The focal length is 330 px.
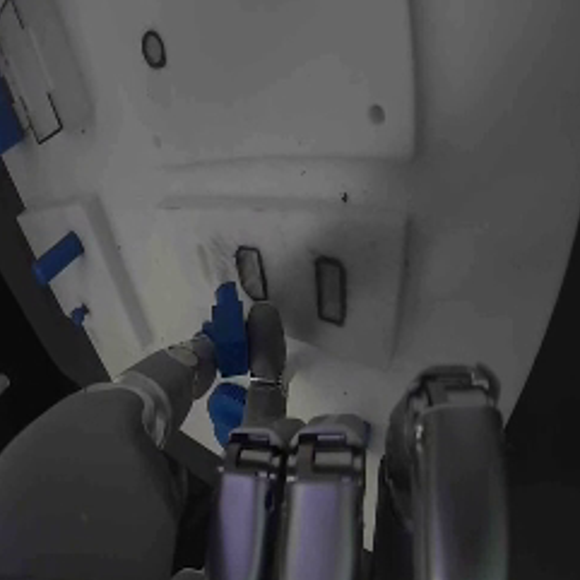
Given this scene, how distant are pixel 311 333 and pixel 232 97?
81 mm

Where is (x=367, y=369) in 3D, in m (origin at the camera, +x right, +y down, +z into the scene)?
(0.035, 0.027, 0.146)

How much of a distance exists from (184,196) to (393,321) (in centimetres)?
10.3

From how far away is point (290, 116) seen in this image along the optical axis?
0.102 metres

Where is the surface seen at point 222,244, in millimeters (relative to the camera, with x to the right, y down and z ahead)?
(-29, -16, 143)

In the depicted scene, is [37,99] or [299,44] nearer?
[299,44]

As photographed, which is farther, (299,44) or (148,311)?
(148,311)

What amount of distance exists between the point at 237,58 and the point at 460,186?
74mm

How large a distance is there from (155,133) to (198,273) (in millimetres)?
58

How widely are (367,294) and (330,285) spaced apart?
14mm

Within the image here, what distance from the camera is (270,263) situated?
0.135 metres

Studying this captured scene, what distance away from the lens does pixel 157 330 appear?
229 millimetres

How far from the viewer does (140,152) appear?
0.493 feet

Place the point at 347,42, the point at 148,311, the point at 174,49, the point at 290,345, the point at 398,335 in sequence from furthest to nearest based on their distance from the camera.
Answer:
the point at 148,311 → the point at 290,345 → the point at 398,335 → the point at 174,49 → the point at 347,42

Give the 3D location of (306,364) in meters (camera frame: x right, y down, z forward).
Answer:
(0.009, 0.030, 0.165)

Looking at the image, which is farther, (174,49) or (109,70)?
(109,70)

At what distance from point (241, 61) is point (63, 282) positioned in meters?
0.243

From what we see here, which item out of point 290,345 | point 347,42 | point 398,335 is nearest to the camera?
point 347,42

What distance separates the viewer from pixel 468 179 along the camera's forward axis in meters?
0.093

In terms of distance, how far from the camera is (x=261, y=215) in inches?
4.96

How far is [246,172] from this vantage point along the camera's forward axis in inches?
5.12

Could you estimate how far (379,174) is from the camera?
0.349 feet

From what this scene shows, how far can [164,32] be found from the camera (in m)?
0.104
